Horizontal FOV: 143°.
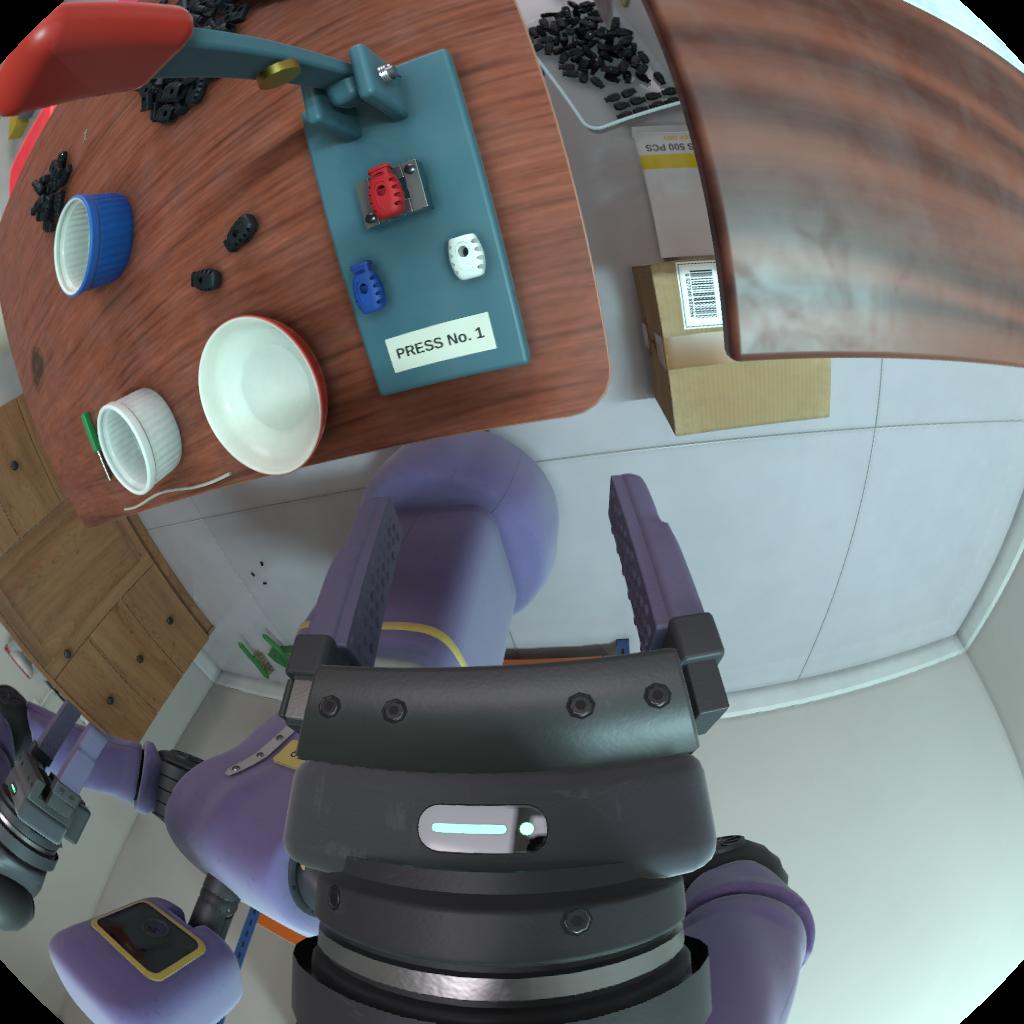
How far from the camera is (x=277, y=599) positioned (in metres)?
1.32

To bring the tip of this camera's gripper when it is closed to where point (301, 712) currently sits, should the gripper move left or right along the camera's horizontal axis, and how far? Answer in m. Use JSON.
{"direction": "left", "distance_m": 0.040}

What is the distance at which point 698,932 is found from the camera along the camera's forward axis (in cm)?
8.0

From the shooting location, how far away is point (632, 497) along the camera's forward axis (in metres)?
0.11

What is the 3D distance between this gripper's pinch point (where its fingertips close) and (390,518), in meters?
0.04

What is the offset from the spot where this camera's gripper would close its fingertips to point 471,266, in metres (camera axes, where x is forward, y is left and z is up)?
(0.040, 0.016, 0.114)

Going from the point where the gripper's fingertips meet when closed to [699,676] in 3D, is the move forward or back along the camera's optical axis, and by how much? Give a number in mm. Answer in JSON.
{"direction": "back", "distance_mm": 59}

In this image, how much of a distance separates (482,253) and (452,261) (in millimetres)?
15

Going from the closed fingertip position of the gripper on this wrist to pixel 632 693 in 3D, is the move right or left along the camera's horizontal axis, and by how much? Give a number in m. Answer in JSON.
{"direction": "right", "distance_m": 0.023}

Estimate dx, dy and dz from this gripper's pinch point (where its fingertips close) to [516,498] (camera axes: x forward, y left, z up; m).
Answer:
(0.593, -0.011, 0.022)

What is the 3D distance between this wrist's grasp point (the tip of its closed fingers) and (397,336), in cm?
13.2

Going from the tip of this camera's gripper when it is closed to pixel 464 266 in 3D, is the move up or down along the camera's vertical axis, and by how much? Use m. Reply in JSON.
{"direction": "up", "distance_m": 0.114}

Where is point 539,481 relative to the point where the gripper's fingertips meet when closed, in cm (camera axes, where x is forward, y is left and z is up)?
(67.1, -5.8, 5.8)

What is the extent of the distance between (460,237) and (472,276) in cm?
2.1

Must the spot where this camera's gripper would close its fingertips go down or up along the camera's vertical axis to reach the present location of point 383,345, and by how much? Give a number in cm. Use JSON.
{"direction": "up", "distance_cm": 9.0}

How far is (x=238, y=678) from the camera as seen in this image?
180.4 cm

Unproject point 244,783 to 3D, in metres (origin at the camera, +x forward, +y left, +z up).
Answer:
(0.264, 0.248, -0.252)

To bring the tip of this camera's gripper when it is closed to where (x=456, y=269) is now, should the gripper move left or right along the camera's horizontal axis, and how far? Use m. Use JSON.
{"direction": "left", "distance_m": 0.023}

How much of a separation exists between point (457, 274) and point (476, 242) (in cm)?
1.9

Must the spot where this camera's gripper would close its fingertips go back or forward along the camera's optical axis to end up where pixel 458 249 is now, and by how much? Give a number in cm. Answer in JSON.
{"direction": "forward", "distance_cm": 3.6}
